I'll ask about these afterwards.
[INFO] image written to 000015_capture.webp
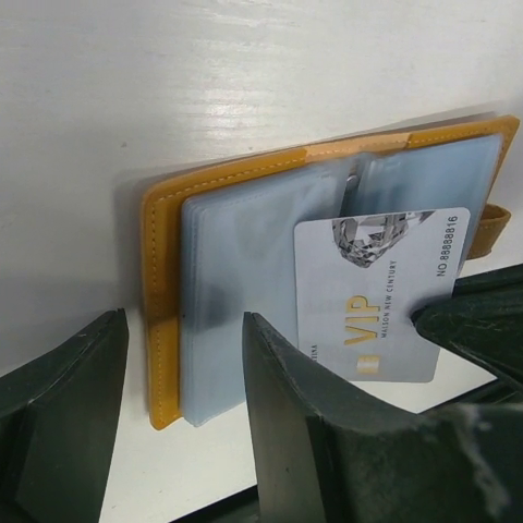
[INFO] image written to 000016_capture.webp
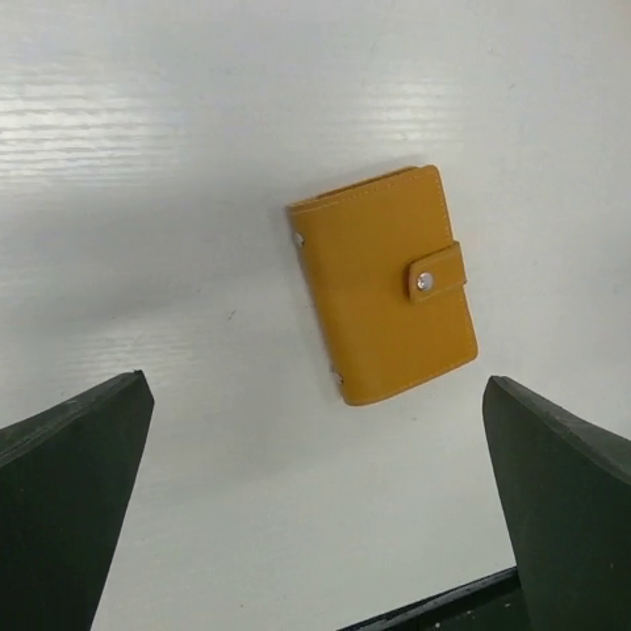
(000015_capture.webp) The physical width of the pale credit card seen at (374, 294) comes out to 55 mm.
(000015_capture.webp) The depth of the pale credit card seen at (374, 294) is 171 mm.
